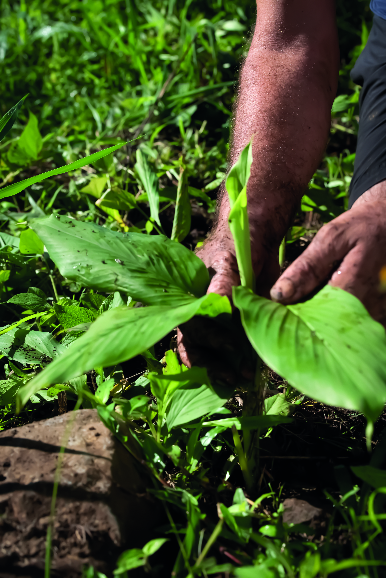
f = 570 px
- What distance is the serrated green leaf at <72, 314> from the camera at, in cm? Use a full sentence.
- Relative to the camera, the serrated green leaf at <72, 314> sits at a depth of 67.2 centimeters.
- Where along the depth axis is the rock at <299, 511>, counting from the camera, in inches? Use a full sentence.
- From where the picture was taken, the rock at <299, 511> is about 20.3 inches away.
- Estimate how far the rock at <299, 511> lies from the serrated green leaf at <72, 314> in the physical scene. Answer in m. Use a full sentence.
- From the serrated green leaf at <72, 314> to the rock at <299, 511> it is 0.333 meters.
